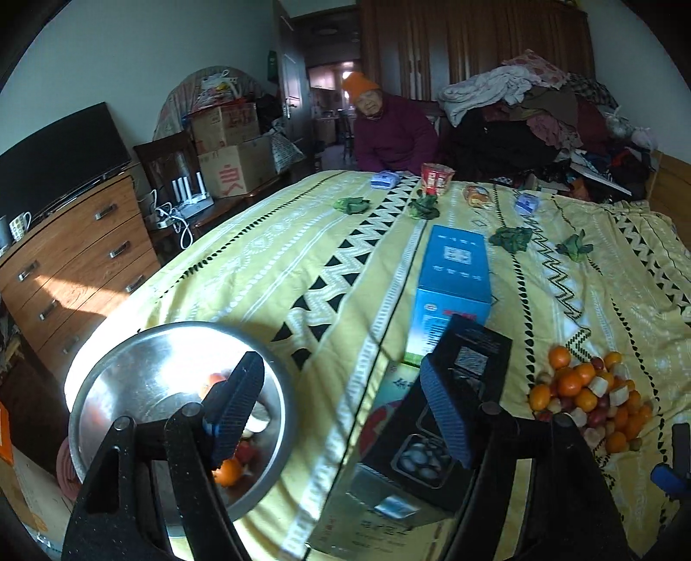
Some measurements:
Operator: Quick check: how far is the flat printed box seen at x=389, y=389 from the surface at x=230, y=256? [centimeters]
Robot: The distance is about 49.3 cm.
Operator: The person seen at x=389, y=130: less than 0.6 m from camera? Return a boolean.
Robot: False
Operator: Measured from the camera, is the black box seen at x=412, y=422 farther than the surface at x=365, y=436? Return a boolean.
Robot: False
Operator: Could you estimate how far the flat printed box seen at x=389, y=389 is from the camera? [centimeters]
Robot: Its depth is about 28.5 cm.
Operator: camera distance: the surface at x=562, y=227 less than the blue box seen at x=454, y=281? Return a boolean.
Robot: False
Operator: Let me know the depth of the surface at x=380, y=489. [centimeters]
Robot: 13.2 cm.
